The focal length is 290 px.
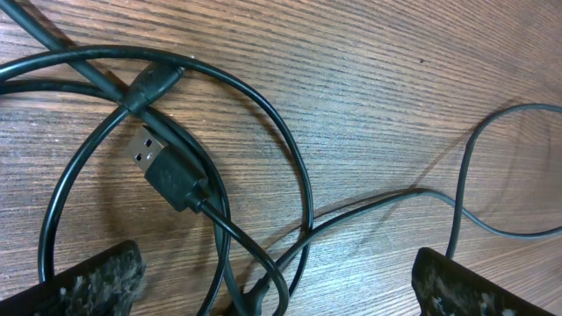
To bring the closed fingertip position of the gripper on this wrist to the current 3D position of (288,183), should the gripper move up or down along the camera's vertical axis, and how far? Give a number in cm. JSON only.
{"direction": "up", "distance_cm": 2.2}

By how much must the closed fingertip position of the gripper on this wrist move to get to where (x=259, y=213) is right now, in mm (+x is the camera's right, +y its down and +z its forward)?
(-10, -8, 40)

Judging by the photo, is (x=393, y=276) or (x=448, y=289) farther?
(x=393, y=276)

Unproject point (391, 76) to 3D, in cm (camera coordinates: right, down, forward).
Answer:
(5.8, -4.3, 15.0)

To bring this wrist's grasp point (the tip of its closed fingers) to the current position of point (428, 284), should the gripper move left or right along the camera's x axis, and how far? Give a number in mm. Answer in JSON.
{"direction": "right", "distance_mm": 46}

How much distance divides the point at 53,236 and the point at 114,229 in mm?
18

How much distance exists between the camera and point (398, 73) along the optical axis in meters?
0.152

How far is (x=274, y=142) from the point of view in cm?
12.8

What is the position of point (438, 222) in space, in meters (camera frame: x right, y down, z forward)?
(0.119, 0.049, 0.215)

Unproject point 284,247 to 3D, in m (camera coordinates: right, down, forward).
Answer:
(0.002, 0.047, 0.149)

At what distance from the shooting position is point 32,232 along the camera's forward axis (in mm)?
94

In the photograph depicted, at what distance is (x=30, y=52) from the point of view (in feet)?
0.268

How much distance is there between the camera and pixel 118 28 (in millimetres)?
90

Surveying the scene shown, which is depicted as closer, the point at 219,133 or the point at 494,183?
the point at 219,133

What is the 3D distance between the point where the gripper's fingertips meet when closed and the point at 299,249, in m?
0.055

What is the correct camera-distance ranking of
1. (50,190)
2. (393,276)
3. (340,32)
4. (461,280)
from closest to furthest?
(461,280), (50,190), (340,32), (393,276)

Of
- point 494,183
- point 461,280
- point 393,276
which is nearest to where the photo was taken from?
point 461,280

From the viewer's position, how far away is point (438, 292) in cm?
8.1

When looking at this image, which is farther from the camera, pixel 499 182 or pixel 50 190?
pixel 499 182

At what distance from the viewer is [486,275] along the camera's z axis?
0.956 feet

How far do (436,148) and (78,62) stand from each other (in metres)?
0.195

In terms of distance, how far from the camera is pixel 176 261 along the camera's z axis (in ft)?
0.400

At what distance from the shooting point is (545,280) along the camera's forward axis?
39.9 centimetres

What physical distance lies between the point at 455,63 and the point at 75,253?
8.45 inches

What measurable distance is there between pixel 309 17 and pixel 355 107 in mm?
49

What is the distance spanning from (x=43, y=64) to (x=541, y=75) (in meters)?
0.315

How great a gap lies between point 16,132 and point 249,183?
3.18 inches
